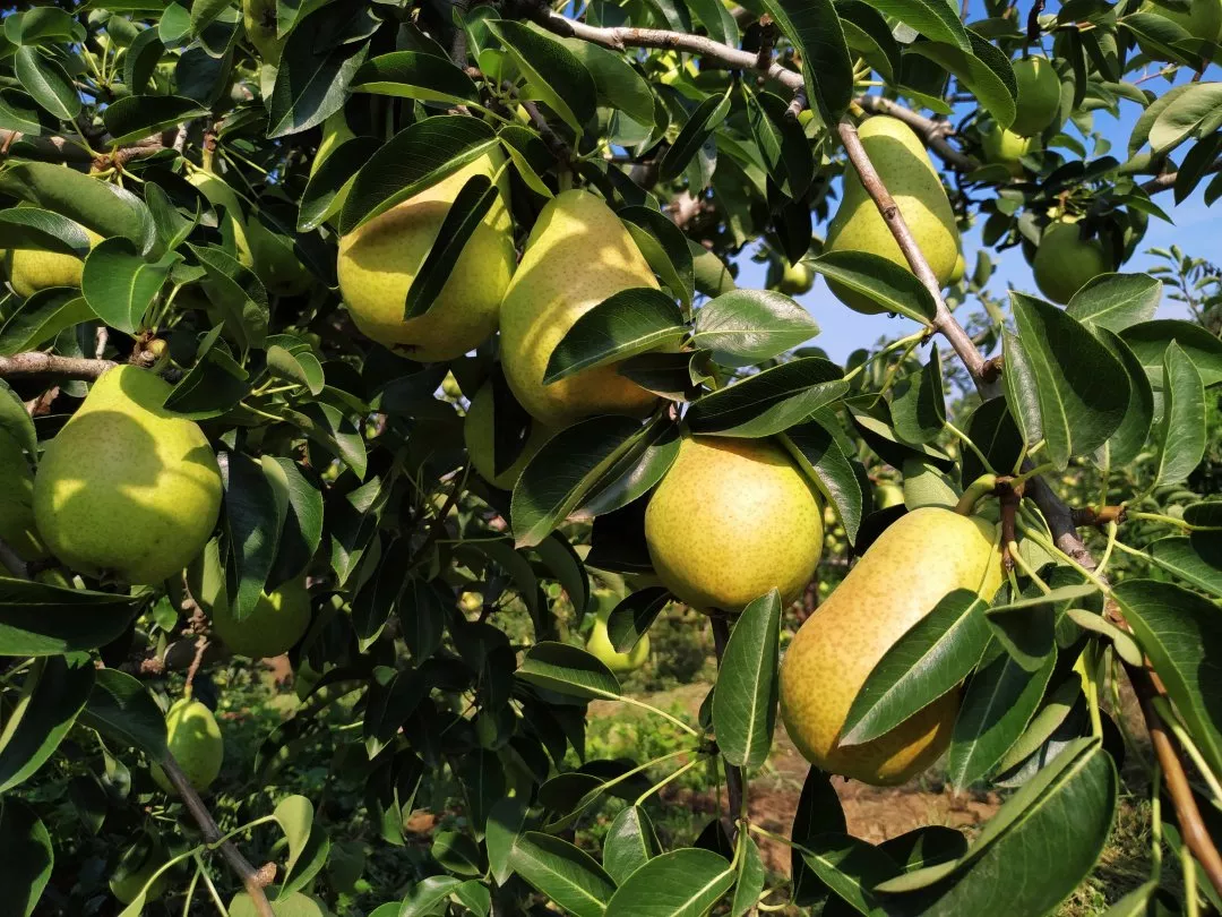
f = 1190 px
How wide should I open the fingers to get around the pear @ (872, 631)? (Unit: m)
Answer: Probably around 0.063 metres.
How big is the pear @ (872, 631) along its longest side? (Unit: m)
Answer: Looks like 0.109 metres.
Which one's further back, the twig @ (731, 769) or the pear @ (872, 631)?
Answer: The twig lies farther out.
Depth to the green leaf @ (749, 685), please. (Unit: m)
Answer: 0.468 metres.
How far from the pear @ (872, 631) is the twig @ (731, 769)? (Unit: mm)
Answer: Best guess: 109 millimetres.
